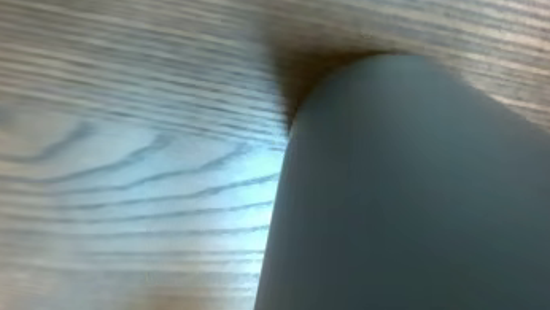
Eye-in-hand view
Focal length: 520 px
(1) What distance separates pixel (312, 19) from the camera? [cm] Reply in plain English.
Solution: The depth of pixel (312, 19) is 18.1cm.
(2) Distance of pixel (134, 123) from the lens? [cm] Reply in plain English.
Solution: The range from the camera to pixel (134, 123) is 19.7cm.
(3) Give me the depth of pixel (210, 2). [cm] Reply in plain English.
Solution: Relative to the camera, pixel (210, 2) sits at a depth of 17.5cm.
